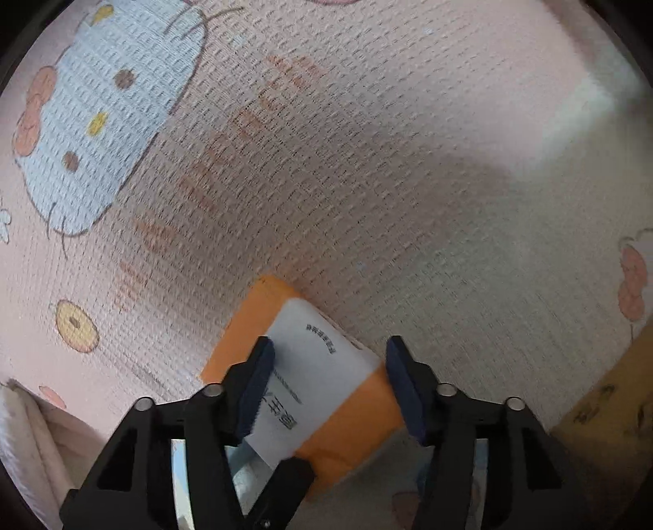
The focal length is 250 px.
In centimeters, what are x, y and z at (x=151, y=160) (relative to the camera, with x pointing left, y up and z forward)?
(10.5, 6.8, 11.3)

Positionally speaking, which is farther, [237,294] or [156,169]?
[237,294]

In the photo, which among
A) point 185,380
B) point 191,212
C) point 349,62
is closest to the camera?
point 349,62

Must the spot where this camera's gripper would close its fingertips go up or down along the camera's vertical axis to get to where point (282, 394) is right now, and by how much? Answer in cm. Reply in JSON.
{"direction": "down", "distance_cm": 2.6}

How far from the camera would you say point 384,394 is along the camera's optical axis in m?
0.10

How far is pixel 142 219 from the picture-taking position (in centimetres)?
12.9

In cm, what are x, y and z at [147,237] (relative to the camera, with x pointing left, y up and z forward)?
(11.9, 2.4, 13.5)

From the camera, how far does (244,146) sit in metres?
0.13

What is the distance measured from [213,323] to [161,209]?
0.283ft

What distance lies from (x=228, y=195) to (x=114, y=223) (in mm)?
87

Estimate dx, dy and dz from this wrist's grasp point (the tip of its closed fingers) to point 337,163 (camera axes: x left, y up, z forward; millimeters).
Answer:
(-6, 102, 9)

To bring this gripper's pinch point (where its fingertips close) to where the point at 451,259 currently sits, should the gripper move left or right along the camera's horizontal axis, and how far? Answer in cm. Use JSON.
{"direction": "right", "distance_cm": 8.0}

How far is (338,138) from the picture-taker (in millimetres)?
132

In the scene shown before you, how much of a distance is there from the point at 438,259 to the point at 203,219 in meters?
0.15

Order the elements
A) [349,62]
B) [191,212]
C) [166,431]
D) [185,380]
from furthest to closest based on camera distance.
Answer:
1. [185,380]
2. [191,212]
3. [349,62]
4. [166,431]

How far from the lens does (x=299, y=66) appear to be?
104 mm

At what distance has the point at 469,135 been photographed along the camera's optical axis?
123mm

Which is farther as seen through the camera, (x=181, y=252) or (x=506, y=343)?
(x=181, y=252)

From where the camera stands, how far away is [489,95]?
103 millimetres

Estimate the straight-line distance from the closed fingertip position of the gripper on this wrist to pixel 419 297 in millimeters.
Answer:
65

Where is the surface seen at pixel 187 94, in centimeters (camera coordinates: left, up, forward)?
(7.9, 10.2, 9.9)

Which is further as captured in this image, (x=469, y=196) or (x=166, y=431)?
(x=469, y=196)

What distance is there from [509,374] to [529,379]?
0.01 meters

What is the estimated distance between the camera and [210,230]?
5.62 inches

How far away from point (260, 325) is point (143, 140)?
13.4 cm

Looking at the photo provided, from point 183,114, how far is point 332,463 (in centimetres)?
20.9

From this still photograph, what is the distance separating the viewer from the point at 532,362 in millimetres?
99
